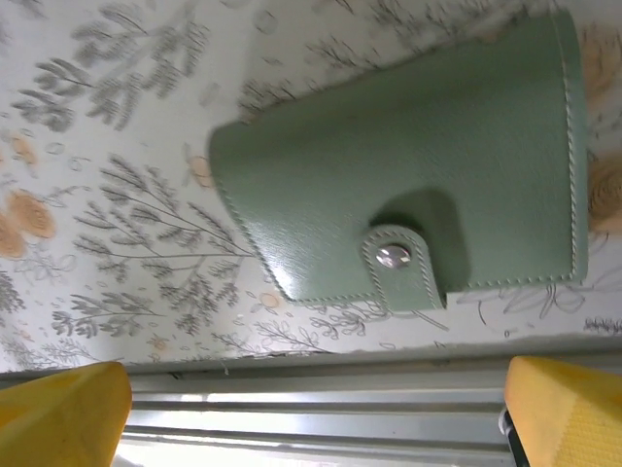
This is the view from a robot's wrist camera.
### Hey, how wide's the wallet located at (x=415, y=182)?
7 centimetres.

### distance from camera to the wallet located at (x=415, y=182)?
11 centimetres.

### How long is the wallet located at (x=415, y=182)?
10 centimetres.

